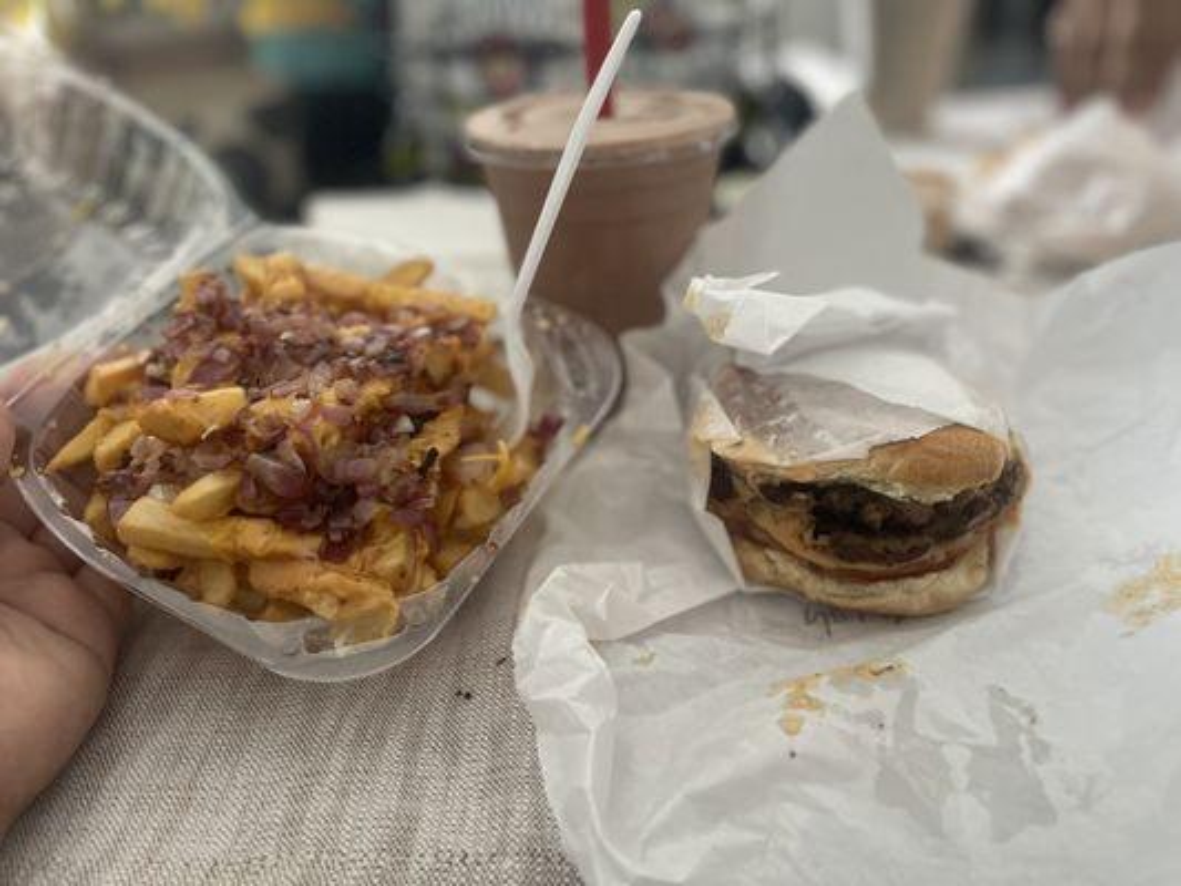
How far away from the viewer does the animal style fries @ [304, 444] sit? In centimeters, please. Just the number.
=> 43.5
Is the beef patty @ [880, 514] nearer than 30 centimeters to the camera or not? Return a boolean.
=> false
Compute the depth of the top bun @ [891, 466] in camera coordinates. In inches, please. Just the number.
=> 17.8
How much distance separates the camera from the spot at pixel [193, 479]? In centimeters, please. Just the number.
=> 44.0
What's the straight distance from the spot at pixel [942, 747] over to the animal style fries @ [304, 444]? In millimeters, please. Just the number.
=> 209
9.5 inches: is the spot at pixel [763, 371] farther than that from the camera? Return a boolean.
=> true
